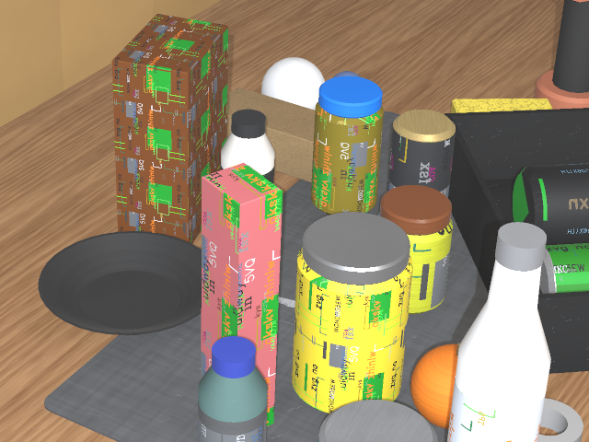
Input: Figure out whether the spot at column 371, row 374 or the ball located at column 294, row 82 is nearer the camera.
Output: I'd say the spot at column 371, row 374.
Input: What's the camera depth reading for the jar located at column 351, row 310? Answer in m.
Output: Depth: 1.02 m.
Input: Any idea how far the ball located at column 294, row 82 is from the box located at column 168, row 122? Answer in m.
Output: Somewhere around 0.26 m.
